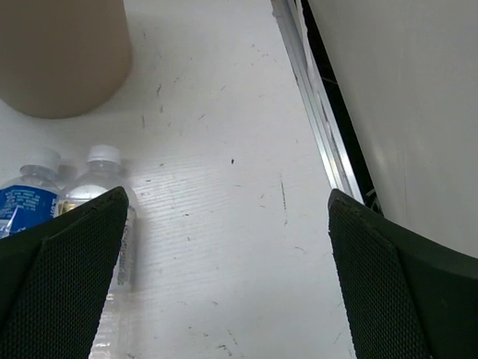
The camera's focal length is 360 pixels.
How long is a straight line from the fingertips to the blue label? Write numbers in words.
Nine inches
